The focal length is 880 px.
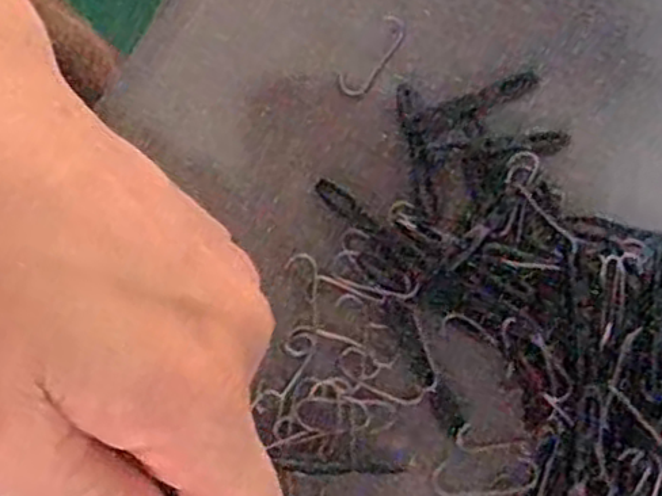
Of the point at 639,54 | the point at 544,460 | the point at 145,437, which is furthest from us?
the point at 639,54

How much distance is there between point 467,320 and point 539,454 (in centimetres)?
6.6

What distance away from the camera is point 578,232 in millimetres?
402

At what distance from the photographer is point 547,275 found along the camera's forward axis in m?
0.395

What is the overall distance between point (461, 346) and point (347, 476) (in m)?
0.077

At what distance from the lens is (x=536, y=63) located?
42.6cm

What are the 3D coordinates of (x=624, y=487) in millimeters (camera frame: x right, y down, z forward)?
(127, 103, 378)

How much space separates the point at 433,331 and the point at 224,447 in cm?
24.5

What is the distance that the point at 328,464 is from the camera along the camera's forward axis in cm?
39.1

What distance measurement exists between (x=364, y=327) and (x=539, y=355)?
7.9 centimetres

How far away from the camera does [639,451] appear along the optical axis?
0.379 m

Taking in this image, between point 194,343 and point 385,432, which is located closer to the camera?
point 194,343

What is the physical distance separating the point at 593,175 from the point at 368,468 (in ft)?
0.565

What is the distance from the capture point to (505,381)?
0.390 m

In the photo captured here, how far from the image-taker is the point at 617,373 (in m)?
0.386

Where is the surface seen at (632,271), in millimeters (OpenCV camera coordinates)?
(136, 11, 396)

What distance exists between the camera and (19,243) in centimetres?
14.6

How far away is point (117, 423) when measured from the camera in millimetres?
155

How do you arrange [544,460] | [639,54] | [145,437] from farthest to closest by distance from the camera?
[639,54] → [544,460] → [145,437]

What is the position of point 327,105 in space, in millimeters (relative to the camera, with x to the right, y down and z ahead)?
(-2, -70, 428)

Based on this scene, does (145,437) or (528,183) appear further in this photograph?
(528,183)

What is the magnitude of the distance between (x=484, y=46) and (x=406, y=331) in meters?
0.145
